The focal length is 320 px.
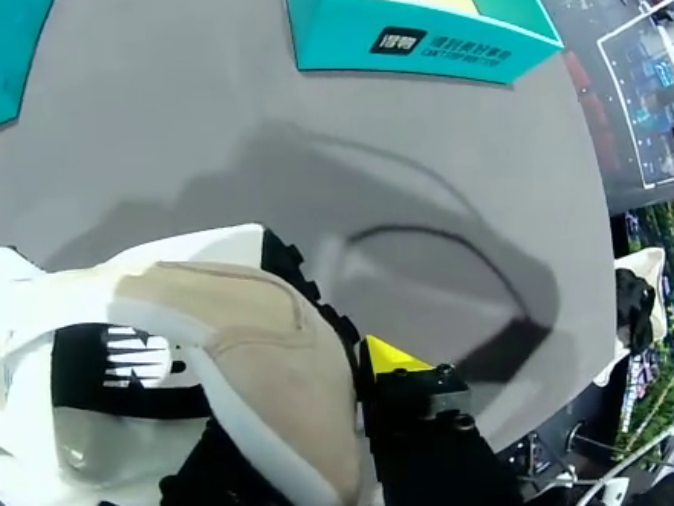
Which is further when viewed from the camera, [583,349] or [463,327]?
[583,349]

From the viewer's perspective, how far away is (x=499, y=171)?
0.427 meters

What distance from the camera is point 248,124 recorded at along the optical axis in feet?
1.107

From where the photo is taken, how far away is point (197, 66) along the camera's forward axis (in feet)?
1.054

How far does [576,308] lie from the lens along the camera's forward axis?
1.550ft

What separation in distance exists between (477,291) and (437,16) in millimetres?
344

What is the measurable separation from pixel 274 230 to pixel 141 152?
7.06 inches

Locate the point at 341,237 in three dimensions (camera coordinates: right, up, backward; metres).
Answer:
(0.005, 0.017, -0.361)

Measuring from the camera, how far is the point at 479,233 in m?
0.411

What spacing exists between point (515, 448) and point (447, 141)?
6.011 ft

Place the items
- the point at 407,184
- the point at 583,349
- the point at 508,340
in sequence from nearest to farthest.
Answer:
1. the point at 407,184
2. the point at 508,340
3. the point at 583,349

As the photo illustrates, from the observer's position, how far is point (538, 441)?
131.9 cm

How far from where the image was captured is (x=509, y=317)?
42.1 cm

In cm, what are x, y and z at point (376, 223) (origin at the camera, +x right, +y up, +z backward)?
(4.6, 3.4, -37.3)

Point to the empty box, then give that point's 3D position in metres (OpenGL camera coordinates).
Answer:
(411,2), at (0.074, 0.245, -0.243)

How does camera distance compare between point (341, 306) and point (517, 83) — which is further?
point (517, 83)

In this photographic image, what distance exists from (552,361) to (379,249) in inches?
15.26

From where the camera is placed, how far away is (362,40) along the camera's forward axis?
306 mm
